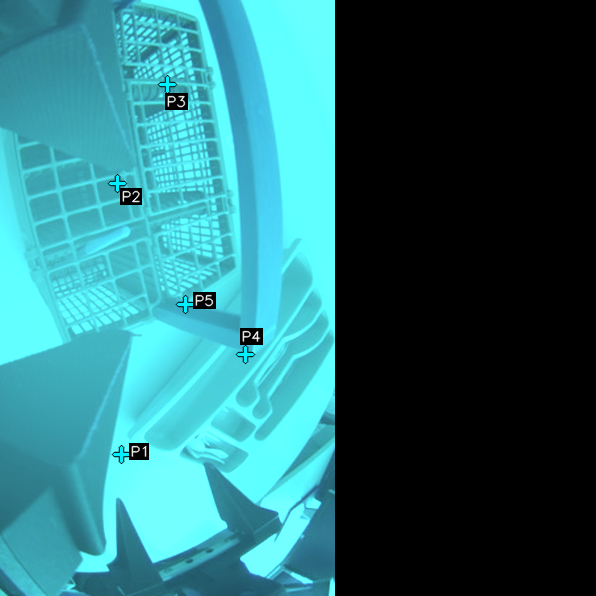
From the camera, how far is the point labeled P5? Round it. Around 0.18 metres.
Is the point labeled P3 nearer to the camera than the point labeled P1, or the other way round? the point labeled P3
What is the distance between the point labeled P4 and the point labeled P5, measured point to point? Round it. About 0.27 metres apart.
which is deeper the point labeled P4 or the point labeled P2 The point labeled P4, I'd say.
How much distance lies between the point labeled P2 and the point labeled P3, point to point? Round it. Somewhere around 0.08 metres.
